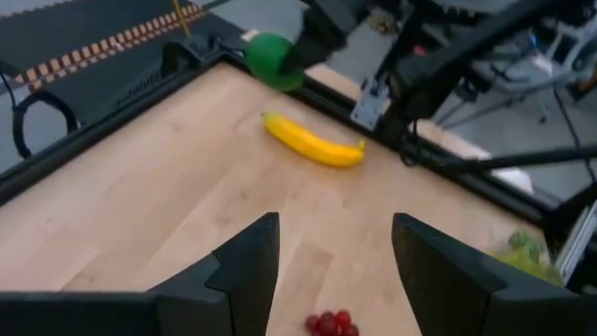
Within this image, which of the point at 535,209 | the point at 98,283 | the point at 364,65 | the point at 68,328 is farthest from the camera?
the point at 364,65

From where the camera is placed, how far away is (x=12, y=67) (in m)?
1.554

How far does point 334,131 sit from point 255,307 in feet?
1.797

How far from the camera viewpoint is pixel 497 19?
0.483 meters

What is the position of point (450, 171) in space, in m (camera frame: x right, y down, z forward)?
(0.294, 0.007, 0.607)

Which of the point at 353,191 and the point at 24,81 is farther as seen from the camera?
the point at 24,81

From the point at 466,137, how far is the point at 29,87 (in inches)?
111.25

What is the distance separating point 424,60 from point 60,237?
55.8cm

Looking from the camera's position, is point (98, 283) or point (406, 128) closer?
point (98, 283)

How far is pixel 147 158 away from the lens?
1.425 feet

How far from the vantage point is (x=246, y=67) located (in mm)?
634

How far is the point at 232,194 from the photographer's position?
0.439m

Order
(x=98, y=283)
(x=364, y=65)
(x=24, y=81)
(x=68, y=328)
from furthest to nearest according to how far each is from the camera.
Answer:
(x=364, y=65)
(x=24, y=81)
(x=98, y=283)
(x=68, y=328)

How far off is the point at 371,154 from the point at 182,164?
0.335 metres

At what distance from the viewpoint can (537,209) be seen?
2.026ft

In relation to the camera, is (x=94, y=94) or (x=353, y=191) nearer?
(x=353, y=191)

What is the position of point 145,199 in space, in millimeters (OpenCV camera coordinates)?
(-188, 39, 394)

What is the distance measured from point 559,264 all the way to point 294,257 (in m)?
0.485

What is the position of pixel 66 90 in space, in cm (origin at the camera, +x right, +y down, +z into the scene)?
(-111.9, -37.1, 155.4)

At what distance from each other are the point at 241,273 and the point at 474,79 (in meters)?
1.078

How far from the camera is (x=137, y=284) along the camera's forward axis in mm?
327

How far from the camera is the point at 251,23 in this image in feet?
8.730

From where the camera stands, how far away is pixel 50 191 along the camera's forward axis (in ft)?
1.191
